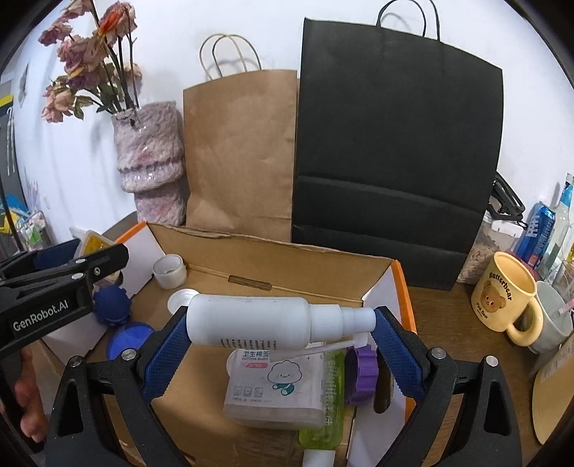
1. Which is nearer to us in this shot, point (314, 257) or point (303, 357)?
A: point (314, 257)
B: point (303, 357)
B: point (303, 357)
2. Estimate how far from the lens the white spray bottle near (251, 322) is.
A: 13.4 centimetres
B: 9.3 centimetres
B: 9.3 centimetres
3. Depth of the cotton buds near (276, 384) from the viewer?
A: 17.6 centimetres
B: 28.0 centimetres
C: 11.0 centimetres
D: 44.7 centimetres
C: 11.0 centimetres
